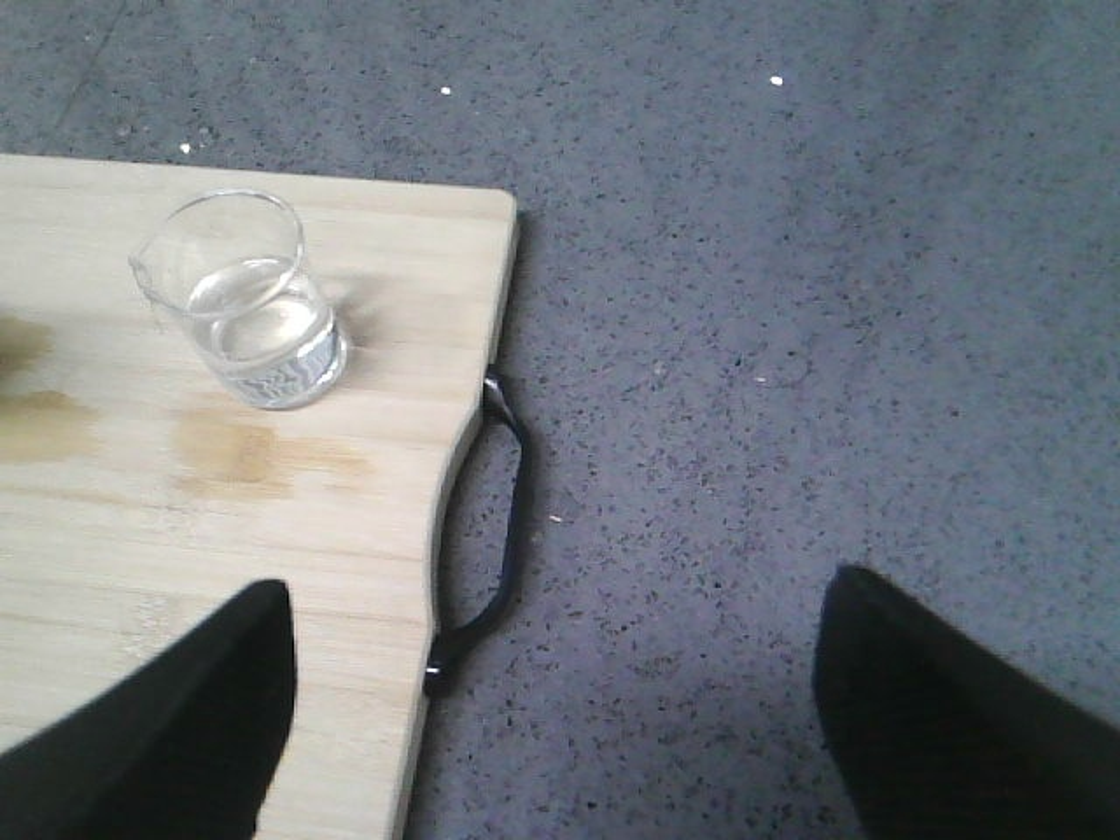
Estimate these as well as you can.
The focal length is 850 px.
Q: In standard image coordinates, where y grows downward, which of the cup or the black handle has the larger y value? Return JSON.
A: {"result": "the black handle"}
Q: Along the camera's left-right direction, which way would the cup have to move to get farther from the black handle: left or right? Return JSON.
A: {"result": "left"}
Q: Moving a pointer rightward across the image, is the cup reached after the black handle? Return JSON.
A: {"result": "no"}
